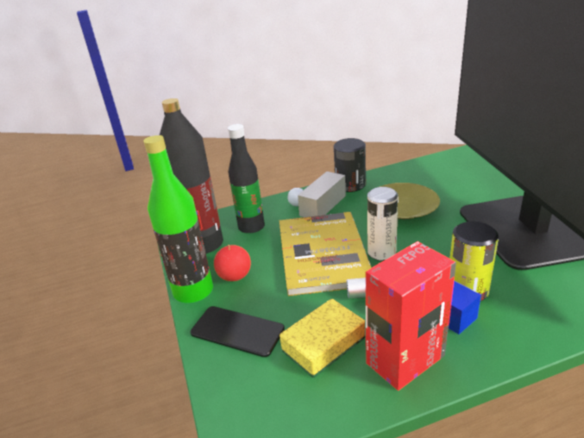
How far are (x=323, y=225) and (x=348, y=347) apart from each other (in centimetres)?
32.8

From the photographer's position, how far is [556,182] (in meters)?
0.809

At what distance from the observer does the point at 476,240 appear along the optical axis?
72.5 cm

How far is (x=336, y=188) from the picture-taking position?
1070 mm

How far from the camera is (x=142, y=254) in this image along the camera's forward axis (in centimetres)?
253.2

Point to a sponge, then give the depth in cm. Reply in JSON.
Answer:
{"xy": [323, 337], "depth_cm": 69.9}

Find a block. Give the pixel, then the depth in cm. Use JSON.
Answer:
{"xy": [322, 195], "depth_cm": 102.1}

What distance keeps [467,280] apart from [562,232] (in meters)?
0.283

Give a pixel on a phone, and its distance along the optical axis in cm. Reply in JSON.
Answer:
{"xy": [238, 331], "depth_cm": 76.4}

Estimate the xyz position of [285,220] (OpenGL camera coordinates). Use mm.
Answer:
(-13, -3, -1020)

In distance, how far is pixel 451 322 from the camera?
732mm

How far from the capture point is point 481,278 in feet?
2.475

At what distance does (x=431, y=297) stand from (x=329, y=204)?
1.585ft

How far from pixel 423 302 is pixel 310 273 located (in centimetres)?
29.3

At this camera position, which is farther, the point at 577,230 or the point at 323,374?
the point at 577,230

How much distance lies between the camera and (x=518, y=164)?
2.988 ft

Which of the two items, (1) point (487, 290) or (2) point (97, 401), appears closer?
(1) point (487, 290)

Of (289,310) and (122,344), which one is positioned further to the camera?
(122,344)

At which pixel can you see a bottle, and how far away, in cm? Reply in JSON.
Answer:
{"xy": [191, 170], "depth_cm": 87.0}

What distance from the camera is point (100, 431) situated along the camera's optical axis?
64.52 inches

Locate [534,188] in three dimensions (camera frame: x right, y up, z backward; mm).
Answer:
(438, 55, -873)
